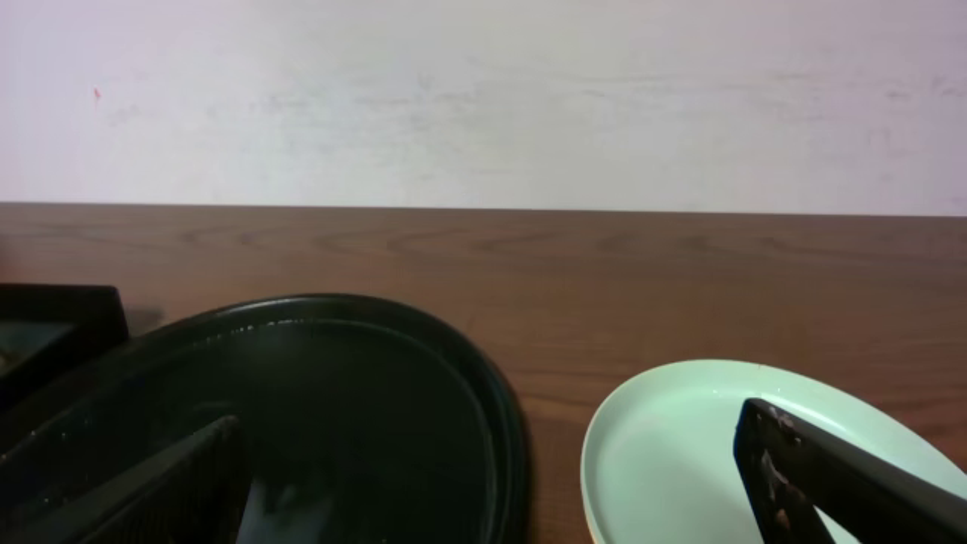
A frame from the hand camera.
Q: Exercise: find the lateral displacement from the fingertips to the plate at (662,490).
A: Right by 0.098 meters.
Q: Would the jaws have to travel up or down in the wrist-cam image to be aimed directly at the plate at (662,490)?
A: Down.
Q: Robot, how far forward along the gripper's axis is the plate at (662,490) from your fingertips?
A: About 0.119 meters.
